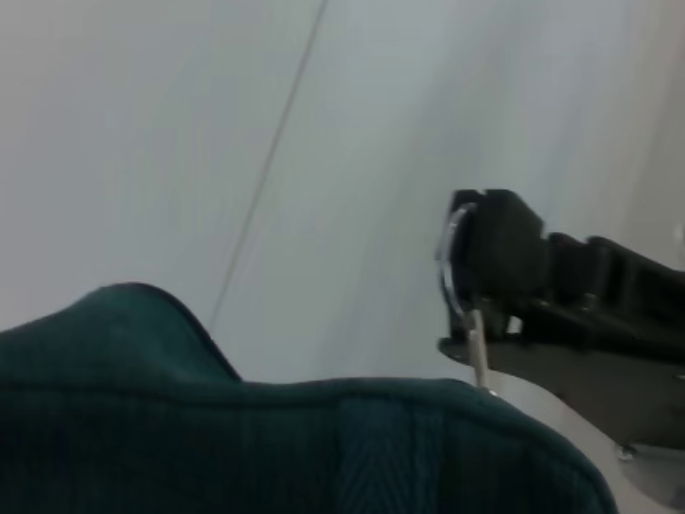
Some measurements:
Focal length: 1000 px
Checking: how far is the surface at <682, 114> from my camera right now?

Approximately 67.8 inches.

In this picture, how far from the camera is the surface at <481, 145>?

It's about 41.7 inches away.

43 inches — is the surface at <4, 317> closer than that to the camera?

yes

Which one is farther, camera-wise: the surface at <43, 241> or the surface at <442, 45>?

The surface at <442, 45> is further.

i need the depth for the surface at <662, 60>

Somewhere near 62.3 inches.

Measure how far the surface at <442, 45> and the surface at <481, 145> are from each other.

Close to 6.9 inches.

